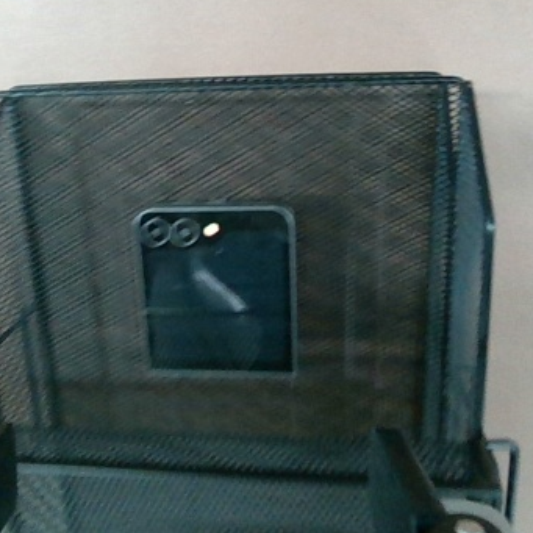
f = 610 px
- open gripper how much for the black phone in m?
- 0.069 m.
- What's the camera depth reading for the black phone in m?
- 0.271 m.
